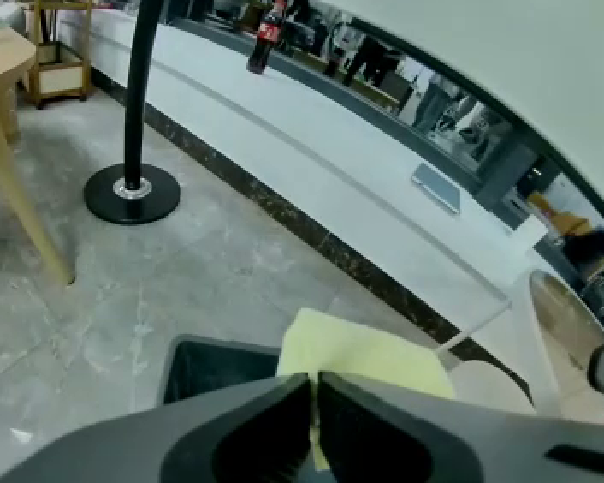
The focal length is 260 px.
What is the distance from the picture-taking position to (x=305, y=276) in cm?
77.1

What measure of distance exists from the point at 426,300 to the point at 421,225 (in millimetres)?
260

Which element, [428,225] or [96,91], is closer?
[428,225]

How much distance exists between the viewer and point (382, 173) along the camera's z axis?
63.8 centimetres

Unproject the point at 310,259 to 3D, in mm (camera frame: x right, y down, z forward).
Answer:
(27, 58, 827)

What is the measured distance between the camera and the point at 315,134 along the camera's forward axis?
0.688m

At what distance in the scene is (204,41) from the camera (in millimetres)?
971

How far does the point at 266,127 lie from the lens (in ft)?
2.475

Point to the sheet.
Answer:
(360, 355)

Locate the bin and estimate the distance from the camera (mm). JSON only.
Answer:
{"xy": [216, 365], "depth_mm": 263}

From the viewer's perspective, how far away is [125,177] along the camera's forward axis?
672 millimetres

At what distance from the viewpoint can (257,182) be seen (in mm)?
864

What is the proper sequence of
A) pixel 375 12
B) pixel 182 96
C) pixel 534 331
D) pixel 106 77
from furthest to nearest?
1. pixel 106 77
2. pixel 182 96
3. pixel 375 12
4. pixel 534 331

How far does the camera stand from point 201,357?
0.254 m

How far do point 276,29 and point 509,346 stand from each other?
1.246m

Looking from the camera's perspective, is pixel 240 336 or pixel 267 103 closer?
pixel 240 336

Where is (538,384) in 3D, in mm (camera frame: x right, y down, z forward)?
(234, 142, 179)

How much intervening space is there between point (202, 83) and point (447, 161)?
2.902 ft

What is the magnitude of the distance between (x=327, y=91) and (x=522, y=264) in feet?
2.840
